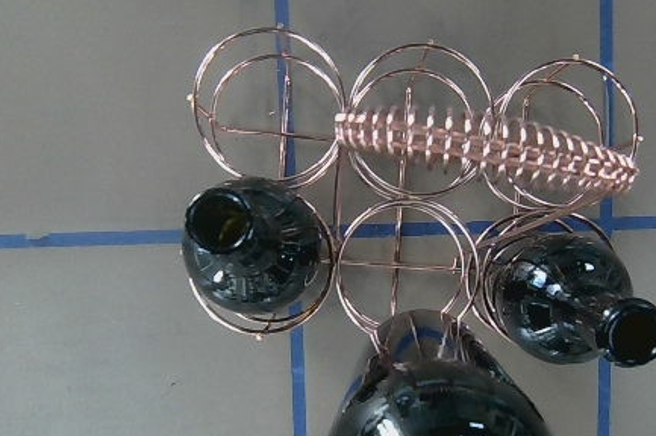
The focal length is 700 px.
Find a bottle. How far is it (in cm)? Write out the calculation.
Location: (559, 286)
Opposite edges: (573, 362), (578, 234)
Apparent size = sqrt((578 - 573)**2 + (362 - 234)**2) = 128 px
Actual size ~ 6.9 cm
Distance = focal length * actual size / apparent size = 700 * 6.9 / 128 = 37.7 cm
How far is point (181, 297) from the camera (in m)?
0.516
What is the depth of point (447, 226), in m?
0.512
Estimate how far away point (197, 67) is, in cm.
49.9
